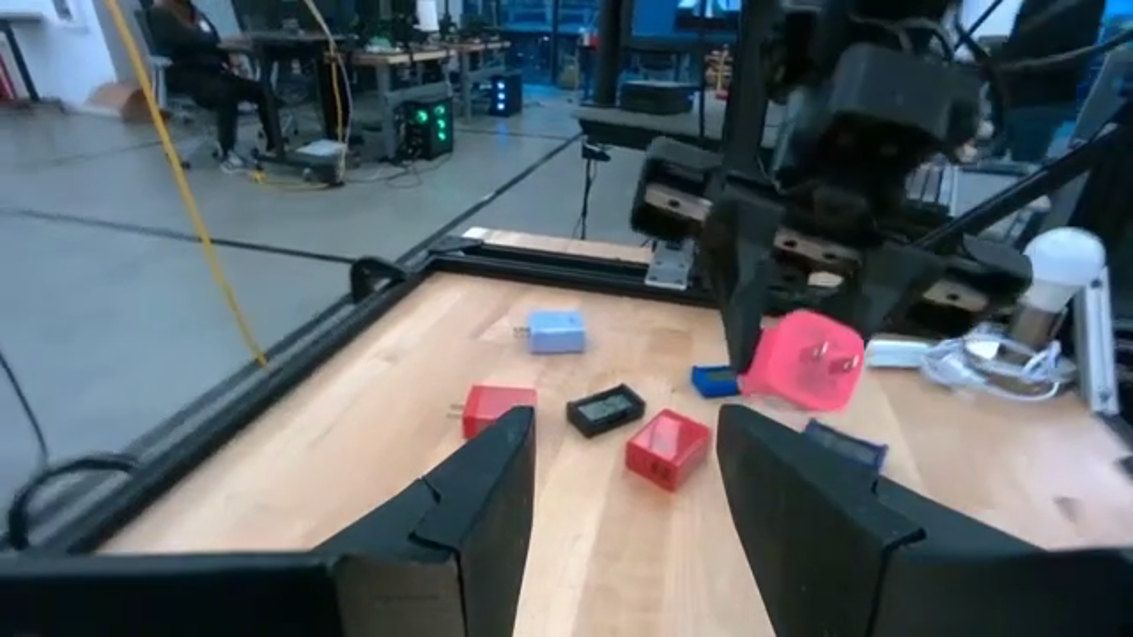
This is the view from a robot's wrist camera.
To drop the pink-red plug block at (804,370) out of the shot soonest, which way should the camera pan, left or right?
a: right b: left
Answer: b
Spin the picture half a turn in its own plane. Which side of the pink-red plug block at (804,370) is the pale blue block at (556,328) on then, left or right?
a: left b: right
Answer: b
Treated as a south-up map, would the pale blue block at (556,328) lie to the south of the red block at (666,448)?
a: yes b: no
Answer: a
